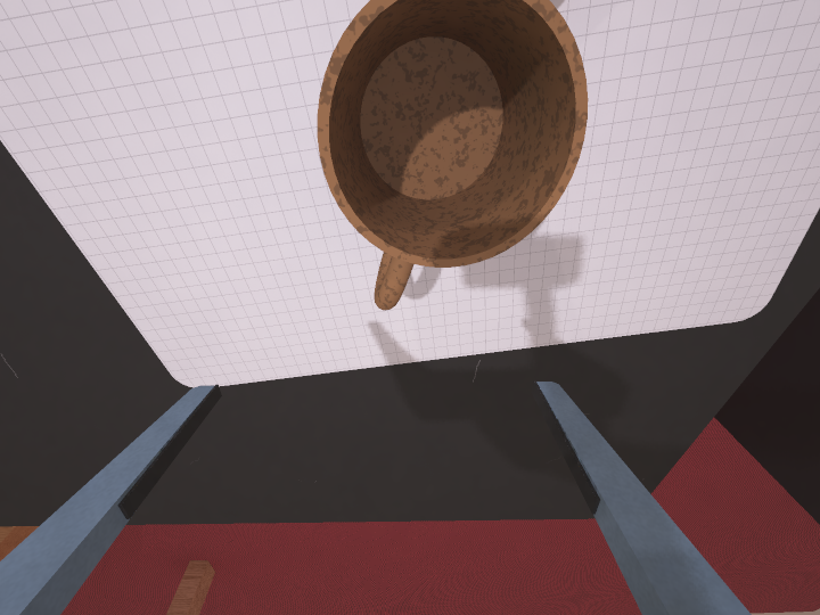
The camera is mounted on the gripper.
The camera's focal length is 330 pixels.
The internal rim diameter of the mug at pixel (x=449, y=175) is 7.5 cm.
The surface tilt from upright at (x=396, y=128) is 90°.
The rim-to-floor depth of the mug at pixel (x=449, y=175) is 7.1 cm.
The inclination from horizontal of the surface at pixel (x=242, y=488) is 0°.
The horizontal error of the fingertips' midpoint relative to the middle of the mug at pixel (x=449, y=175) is 6.0 cm.
